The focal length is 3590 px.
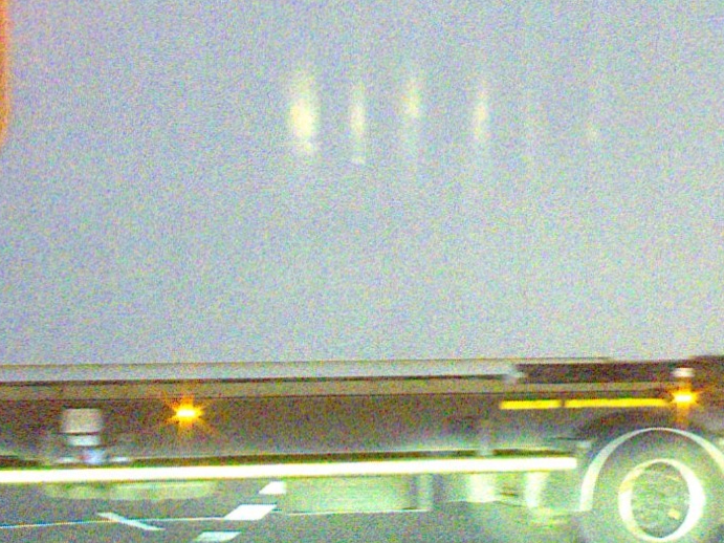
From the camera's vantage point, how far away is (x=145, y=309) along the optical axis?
19422mm

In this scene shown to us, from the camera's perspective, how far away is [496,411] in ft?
67.6

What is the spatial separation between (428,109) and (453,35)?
0.44 m

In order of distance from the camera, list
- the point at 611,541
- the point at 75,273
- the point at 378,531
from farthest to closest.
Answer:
the point at 378,531 > the point at 611,541 > the point at 75,273

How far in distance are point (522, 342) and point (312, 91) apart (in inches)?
71.7

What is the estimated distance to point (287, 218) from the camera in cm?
1963

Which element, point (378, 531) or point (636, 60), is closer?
point (636, 60)

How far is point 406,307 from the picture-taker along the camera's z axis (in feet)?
65.0

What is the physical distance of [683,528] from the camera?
67.0 feet

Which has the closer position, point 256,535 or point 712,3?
point 712,3

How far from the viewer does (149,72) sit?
63.9ft

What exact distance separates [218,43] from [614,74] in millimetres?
2305

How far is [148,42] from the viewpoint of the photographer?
19.4 metres

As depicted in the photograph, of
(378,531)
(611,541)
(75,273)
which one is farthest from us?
(378,531)

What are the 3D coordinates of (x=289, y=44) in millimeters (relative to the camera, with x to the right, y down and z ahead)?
(-393, -1228, 19678)

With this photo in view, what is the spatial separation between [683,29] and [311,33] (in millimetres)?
2193

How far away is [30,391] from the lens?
20.1 m

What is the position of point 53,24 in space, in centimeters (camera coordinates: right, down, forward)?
(-164, -131, 1930)

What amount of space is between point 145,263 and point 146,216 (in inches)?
9.8

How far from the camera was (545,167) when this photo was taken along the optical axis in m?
20.1

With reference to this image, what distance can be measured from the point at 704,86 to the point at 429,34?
1.66 m

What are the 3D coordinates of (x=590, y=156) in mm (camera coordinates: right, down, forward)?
(1284, -644, 20171)

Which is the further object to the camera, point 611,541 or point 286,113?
point 611,541
